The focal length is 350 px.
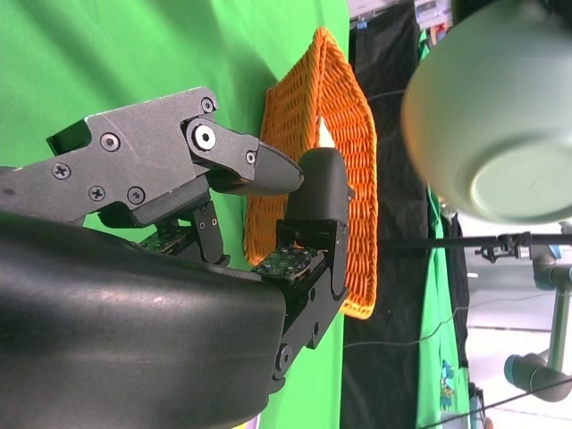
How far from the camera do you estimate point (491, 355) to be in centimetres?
177.2

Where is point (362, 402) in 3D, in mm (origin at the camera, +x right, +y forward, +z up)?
(170, 811, -445)

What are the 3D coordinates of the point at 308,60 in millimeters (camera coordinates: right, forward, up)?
(19, 343, 152)

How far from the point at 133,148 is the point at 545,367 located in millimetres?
1591

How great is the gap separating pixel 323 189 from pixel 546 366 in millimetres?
1488

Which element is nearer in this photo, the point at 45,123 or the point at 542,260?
the point at 45,123

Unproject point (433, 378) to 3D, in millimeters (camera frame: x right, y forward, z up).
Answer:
(326, 780, -374)

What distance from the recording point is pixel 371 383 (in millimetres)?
815

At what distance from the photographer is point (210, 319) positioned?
0.275 feet

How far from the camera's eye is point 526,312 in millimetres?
1741

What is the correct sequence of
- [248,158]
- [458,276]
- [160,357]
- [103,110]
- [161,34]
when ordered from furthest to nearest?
[458,276], [161,34], [103,110], [248,158], [160,357]

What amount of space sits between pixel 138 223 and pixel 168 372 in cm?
4.3

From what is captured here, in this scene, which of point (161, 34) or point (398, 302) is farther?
point (398, 302)

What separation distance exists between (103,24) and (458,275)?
1234 mm

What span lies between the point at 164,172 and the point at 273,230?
209mm

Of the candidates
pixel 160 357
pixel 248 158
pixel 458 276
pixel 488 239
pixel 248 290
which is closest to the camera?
pixel 160 357

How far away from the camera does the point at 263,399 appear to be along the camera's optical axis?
10.6 centimetres

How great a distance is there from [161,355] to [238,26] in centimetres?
37.1

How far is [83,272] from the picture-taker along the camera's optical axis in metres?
0.06

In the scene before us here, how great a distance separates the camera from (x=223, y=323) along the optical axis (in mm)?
87

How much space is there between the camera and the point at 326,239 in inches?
6.97

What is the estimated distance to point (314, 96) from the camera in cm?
31.1

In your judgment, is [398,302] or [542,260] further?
[542,260]
